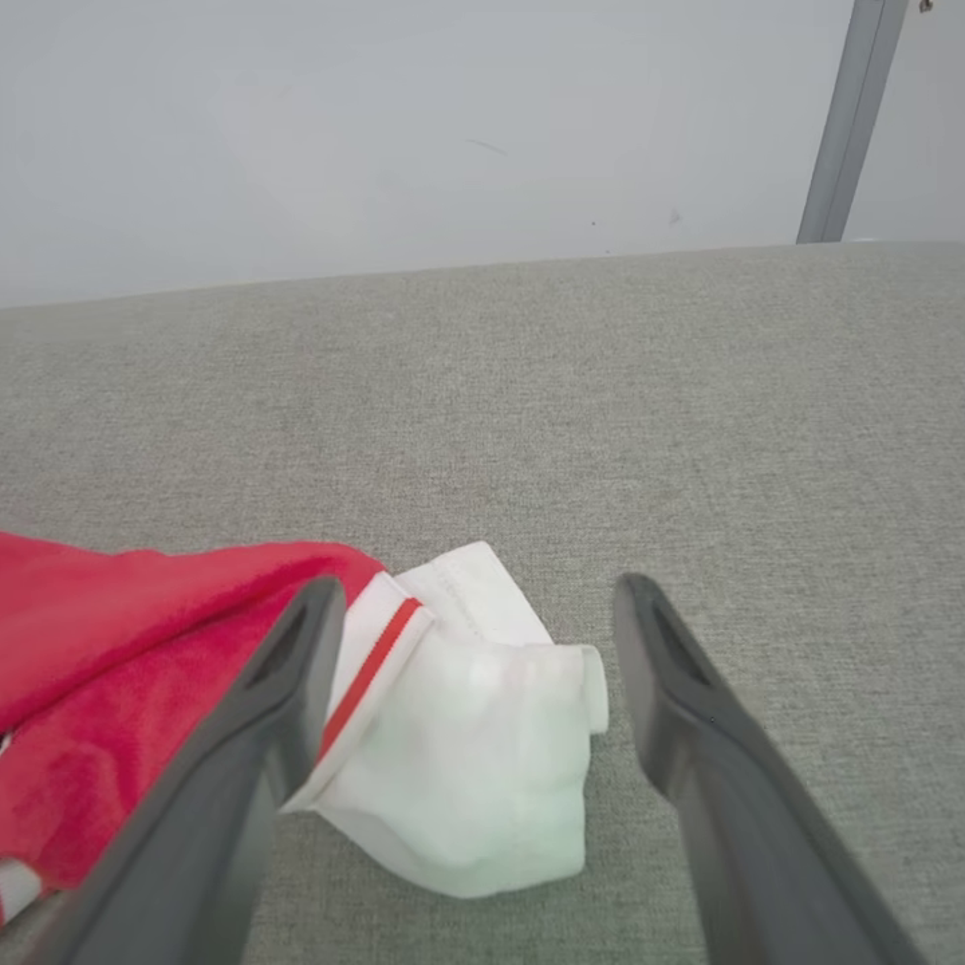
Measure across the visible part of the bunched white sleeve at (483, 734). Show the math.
Physical span: about 7.6 cm
Edge pixels: (418, 886), (535, 616)
Apparent span = sqrt((535 - 418)^2 + (886 - 616)^2) = 294 px
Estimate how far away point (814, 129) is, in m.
0.500
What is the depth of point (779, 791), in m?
0.070
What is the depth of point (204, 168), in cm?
51.4
